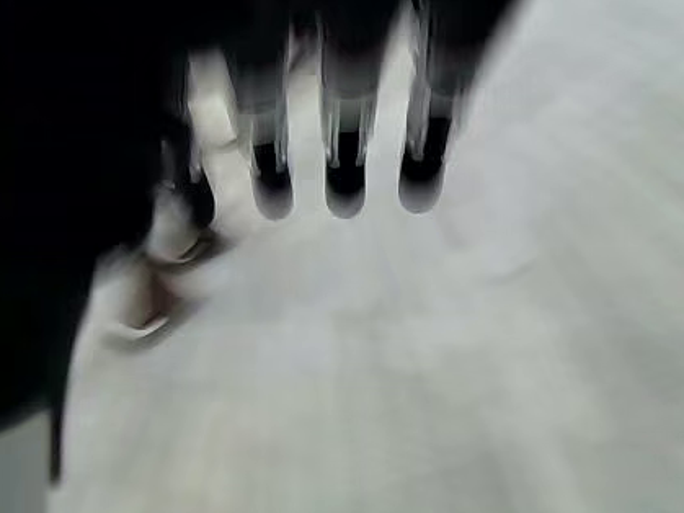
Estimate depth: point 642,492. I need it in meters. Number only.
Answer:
0.179
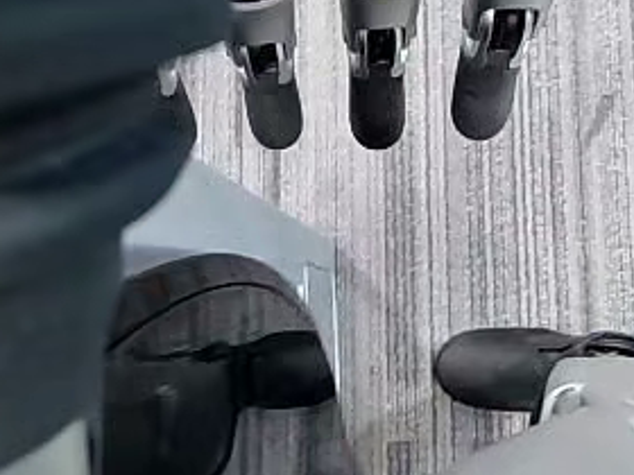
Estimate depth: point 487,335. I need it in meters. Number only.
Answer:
0.581
